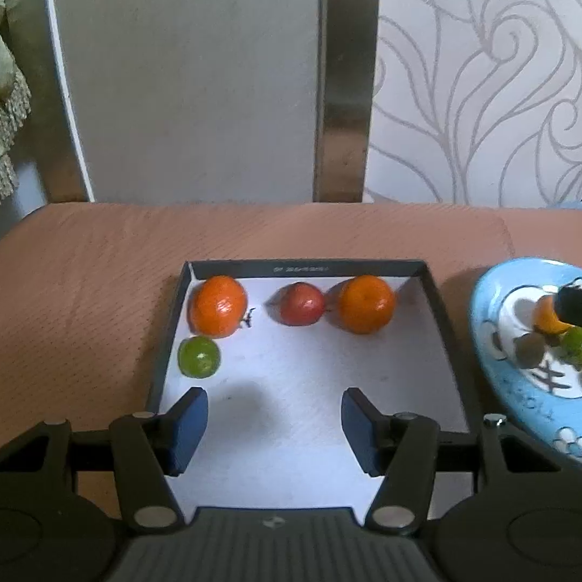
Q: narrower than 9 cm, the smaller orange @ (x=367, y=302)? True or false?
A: True
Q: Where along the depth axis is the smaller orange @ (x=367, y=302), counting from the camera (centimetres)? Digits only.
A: 26.4
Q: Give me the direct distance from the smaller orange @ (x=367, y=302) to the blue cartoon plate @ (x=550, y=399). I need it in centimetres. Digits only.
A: 15.3
